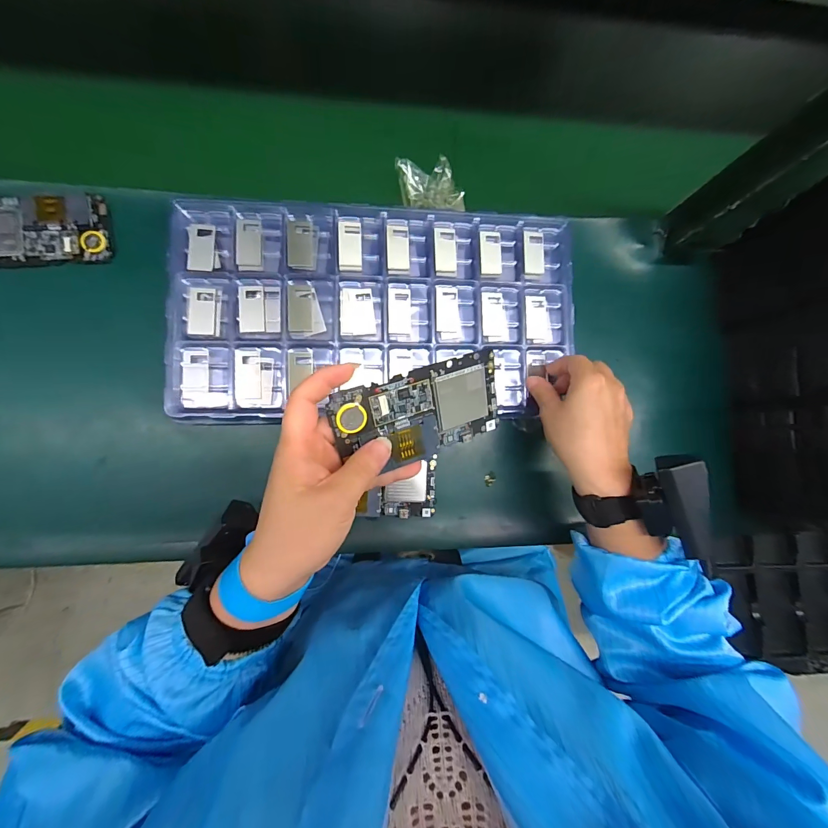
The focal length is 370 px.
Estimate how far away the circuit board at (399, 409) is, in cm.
26.3
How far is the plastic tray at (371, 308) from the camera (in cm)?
37.3
